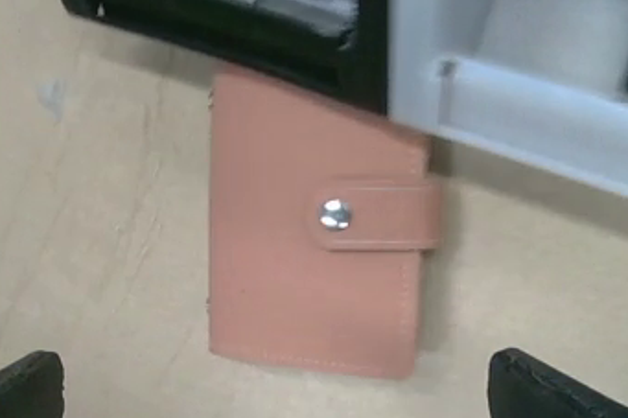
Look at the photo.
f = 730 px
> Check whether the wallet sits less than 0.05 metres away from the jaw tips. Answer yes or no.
No
